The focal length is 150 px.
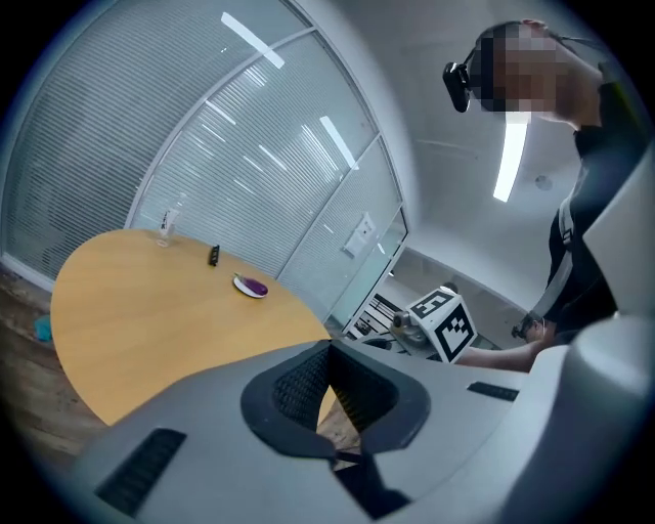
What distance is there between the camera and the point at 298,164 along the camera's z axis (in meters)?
0.96

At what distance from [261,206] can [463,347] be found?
110.6 centimetres

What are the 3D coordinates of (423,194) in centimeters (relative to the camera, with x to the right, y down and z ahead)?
(171.9, -121.7, 241.1)

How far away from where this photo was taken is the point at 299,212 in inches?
44.91

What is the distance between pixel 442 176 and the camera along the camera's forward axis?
2063 millimetres

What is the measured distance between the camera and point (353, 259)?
6.178 feet

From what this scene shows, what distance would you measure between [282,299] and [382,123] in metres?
1.86

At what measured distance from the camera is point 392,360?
2.97 inches

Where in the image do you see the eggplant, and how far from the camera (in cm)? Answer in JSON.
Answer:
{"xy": [254, 289], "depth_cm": 65.6}

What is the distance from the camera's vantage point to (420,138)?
1581 millimetres

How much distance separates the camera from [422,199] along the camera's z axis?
96.48 inches

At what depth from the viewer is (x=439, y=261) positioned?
8.016 feet

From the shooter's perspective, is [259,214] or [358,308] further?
[358,308]

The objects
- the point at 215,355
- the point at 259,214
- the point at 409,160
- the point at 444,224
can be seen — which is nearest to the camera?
the point at 215,355

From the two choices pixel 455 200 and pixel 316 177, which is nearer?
pixel 316 177

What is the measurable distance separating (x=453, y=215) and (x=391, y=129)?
223.5 centimetres

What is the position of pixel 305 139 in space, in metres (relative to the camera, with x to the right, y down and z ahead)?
(-0.155, -0.849, 0.901)

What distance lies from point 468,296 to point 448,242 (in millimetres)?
2257
